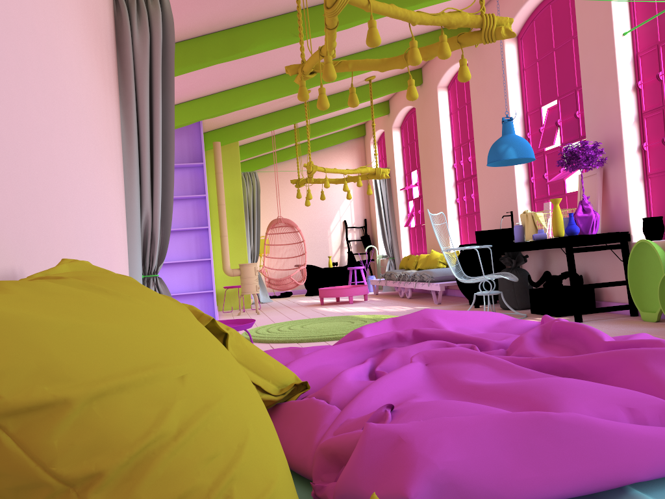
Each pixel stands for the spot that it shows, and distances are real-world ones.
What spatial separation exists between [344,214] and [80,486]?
13749 mm

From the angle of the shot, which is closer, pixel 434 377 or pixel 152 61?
pixel 434 377

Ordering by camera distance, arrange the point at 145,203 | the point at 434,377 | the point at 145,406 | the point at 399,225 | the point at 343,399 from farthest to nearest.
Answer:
the point at 399,225, the point at 145,203, the point at 434,377, the point at 343,399, the point at 145,406

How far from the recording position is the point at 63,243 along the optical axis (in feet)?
7.07

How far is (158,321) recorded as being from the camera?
104 centimetres

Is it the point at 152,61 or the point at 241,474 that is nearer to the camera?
the point at 241,474

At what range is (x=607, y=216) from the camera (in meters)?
5.86

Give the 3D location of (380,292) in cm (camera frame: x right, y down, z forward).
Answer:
(104, 78, 1256)

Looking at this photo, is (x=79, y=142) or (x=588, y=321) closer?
(x=79, y=142)

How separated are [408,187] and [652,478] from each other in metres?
10.7

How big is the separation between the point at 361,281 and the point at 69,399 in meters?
12.5

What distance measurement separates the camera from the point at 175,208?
8.59m

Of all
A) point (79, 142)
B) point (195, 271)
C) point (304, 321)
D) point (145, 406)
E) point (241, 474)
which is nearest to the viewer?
point (145, 406)

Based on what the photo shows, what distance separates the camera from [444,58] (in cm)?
422

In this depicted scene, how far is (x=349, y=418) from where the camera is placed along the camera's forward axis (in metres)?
1.44

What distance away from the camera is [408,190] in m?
12.3

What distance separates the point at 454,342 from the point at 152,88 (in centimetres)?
287

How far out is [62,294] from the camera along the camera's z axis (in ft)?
3.04

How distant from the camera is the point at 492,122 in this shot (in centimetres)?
805

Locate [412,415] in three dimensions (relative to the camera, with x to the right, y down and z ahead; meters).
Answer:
(0.17, 0.34, 1.24)

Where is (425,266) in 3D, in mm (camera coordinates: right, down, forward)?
(1571, 178, 9708)

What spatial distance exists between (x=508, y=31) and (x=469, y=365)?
3.23 metres

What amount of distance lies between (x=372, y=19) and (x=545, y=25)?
420 centimetres
